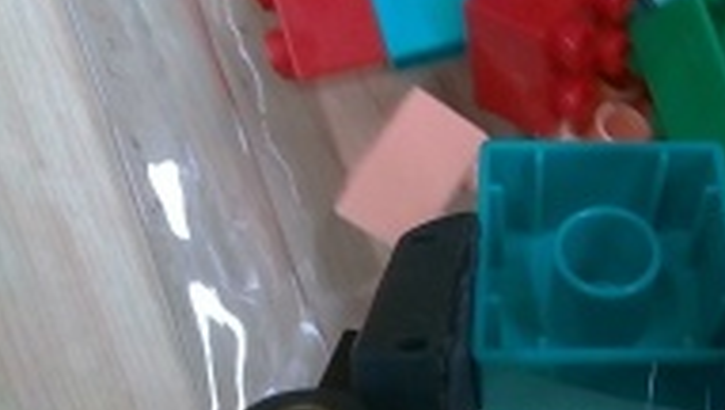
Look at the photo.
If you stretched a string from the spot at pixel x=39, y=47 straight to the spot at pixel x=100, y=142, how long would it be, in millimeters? 24mm
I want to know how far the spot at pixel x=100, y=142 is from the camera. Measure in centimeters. 20.6cm
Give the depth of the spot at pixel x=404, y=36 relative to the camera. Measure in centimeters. 17.3cm
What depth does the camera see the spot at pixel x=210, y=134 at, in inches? 8.1in
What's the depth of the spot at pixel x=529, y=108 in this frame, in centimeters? 17.2cm
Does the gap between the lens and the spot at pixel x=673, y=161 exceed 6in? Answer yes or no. no
